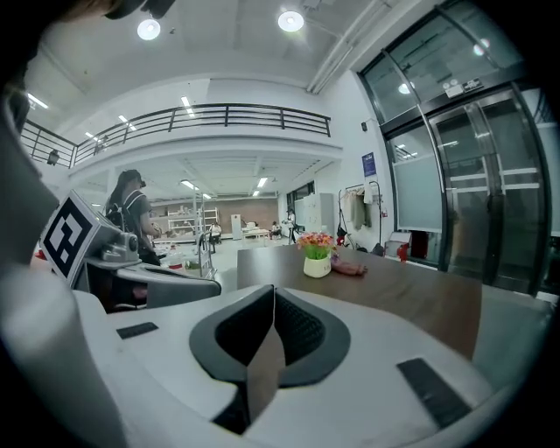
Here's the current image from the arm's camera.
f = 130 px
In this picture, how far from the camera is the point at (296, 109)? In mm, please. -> Roughly 2747 mm.
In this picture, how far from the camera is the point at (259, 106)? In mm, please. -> Roughly 2503 mm.
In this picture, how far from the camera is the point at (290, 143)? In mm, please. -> Roughly 2559 mm.
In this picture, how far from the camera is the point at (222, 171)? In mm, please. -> Roughly 3799 mm.
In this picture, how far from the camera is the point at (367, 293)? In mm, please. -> Roughly 363 mm.
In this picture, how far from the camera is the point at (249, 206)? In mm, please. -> Roughly 5832 mm.
